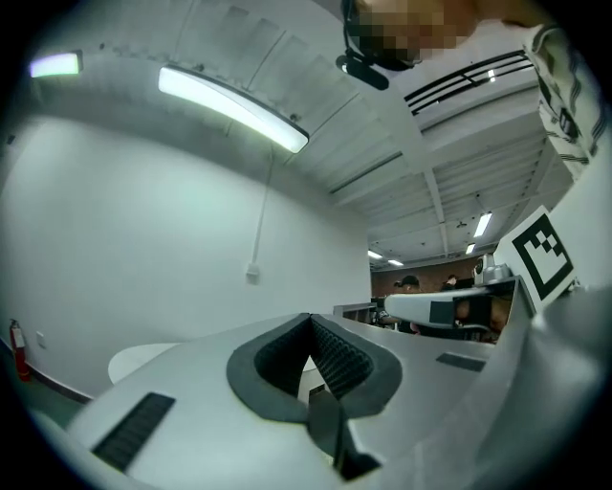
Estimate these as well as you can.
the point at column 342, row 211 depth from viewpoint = 221 centimetres
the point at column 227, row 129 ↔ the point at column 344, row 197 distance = 165 centimetres
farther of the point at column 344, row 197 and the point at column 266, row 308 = the point at column 344, row 197
